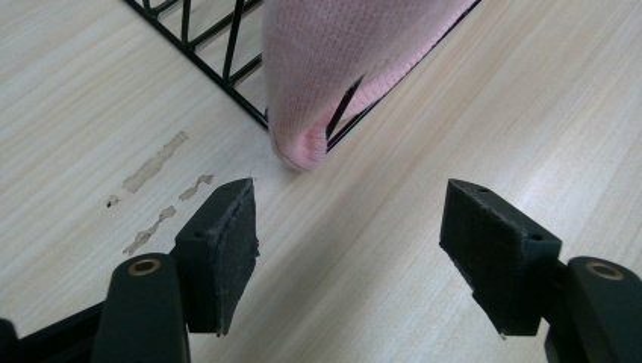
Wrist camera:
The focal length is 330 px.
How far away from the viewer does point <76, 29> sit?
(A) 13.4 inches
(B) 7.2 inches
B
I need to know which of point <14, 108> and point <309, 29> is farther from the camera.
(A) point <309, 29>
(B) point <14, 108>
B
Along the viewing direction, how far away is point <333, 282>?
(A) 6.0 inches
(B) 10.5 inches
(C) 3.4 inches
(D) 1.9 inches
A
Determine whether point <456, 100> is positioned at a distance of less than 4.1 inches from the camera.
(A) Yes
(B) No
B
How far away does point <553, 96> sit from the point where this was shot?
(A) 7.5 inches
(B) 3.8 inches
A
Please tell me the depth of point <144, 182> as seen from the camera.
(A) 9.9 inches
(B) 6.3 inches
B
